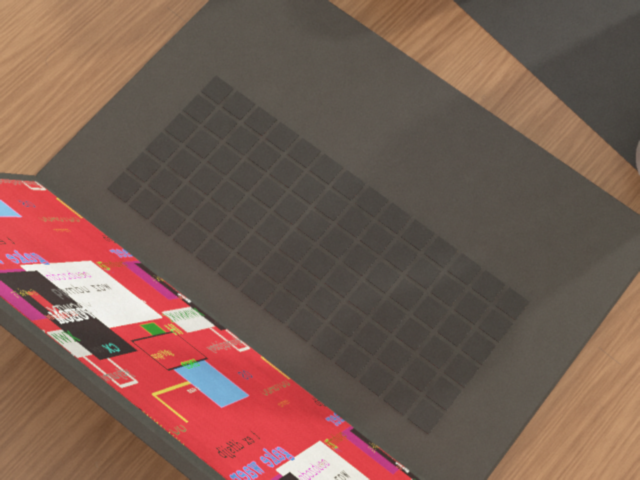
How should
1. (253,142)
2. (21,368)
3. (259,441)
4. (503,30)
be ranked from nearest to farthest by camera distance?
1. (259,441)
2. (21,368)
3. (253,142)
4. (503,30)

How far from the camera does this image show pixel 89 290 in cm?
66.3

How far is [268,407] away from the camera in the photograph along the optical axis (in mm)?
672

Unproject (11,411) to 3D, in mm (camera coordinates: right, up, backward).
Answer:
(-191, -106, -752)

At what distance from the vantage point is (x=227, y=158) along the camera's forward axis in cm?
81.1

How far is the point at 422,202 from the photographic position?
2.644 ft

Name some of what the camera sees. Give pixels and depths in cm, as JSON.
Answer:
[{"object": "laptop", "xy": [308, 257], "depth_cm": 78.6}]

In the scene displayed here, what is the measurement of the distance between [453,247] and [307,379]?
0.430 feet

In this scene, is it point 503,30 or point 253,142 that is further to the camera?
point 503,30

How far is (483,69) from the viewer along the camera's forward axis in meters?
0.86

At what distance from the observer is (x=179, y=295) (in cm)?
75.9

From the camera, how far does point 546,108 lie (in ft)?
2.79

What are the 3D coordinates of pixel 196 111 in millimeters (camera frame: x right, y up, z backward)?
(-84, 87, -824)

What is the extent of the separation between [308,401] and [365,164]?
0.17 meters

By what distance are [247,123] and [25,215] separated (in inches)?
6.99

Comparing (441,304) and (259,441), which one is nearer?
(259,441)

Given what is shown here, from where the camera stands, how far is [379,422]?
0.75 meters

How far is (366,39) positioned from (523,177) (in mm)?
148
